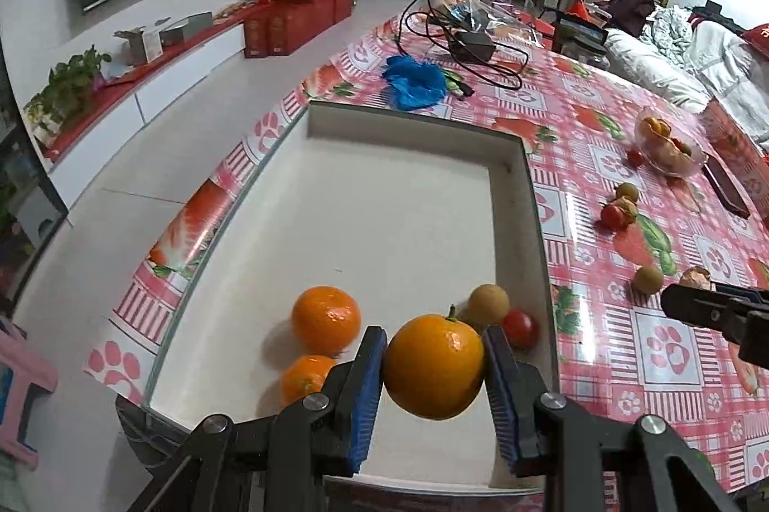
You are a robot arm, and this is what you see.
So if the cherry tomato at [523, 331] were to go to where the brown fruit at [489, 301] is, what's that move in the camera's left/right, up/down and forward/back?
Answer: Left: 20 mm, up: 18 mm, forward: 6 mm
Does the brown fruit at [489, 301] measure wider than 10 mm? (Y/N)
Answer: Y
